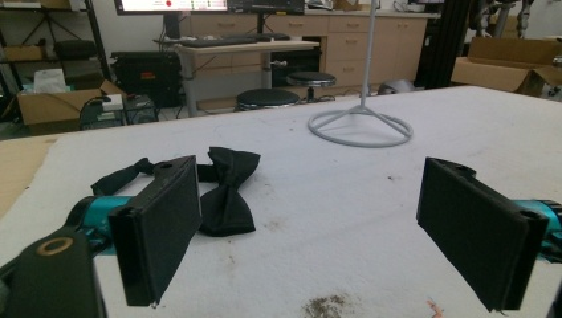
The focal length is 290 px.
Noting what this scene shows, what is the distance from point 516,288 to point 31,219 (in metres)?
0.275

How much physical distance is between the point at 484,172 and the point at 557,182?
0.060m

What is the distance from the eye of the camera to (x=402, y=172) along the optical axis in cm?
27.8

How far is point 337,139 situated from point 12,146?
0.412m

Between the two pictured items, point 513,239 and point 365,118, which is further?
point 365,118

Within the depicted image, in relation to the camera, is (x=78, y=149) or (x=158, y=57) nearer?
(x=78, y=149)

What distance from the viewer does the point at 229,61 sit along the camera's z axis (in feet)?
8.110

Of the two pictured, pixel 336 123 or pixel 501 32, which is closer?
pixel 336 123

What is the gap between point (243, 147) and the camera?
0.327 meters

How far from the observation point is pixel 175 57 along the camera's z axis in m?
2.461

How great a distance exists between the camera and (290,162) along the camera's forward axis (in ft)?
0.967

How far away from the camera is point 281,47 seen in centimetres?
154.5

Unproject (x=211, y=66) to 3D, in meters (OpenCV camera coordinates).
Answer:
(-0.595, -0.787, 2.449)

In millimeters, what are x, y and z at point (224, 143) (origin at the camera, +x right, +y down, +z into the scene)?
(-66, -18, 337)

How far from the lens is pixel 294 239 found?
193 mm

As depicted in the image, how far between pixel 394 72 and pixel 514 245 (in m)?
3.662

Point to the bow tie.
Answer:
[227, 190]

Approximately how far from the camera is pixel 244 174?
0.795 feet
